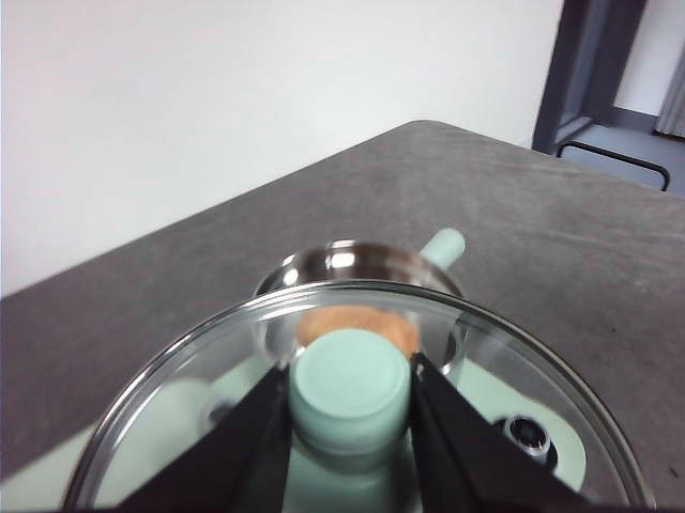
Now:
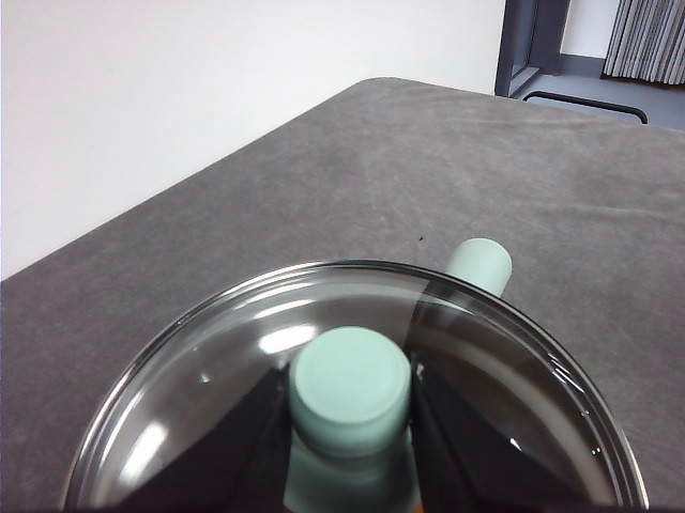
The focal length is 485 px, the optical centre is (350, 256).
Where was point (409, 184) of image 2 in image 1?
[431, 202]
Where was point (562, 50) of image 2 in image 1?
[616, 104]
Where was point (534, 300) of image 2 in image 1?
[497, 285]
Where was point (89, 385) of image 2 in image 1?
[211, 294]
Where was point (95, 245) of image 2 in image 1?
[212, 216]
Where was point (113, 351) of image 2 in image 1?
[225, 278]
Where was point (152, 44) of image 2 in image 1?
[267, 87]
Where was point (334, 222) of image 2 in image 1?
[372, 221]
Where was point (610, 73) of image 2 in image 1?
[661, 130]
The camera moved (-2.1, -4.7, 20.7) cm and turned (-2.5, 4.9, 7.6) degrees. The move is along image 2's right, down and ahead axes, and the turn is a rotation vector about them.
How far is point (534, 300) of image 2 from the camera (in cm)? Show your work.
Same point in image 1: (497, 285)
Lens distortion: small
Corrected for the turn = (497, 285) rotated by (2.5, -4.9, -7.6) degrees = (454, 247)
Shift in x = 454 − 534 = -80 px
Pixels from centre = 454 − 350 = 104 px
Depth = (focal length × move right − pixels from centre × move ahead) ÷ shift = (485 × (-2.1) − 104 × 20.7) ÷ (-80) = (-1018.5 − 2152.8) ÷ (-80) = -3171.3 ÷ (-80) = 39.6 cm
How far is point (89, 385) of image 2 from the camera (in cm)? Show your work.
Same point in image 1: (211, 294)
Lens distortion: small
Corrected for the turn = (211, 294) rotated by (2.5, -4.9, -7.6) degrees = (171, 295)
Shift in y = 295 − 385 = -90 px
Pixels from centre = 295 − 256 = 39 px
Depth = (focal length × move down − pixels from centre × move ahead) ÷ shift = (485 × (-4.7) − 39 × 20.7) ÷ (-90) = (-2279.5 − 807.3) ÷ (-90) = -3086.8 ÷ (-90) = 34.3 cm
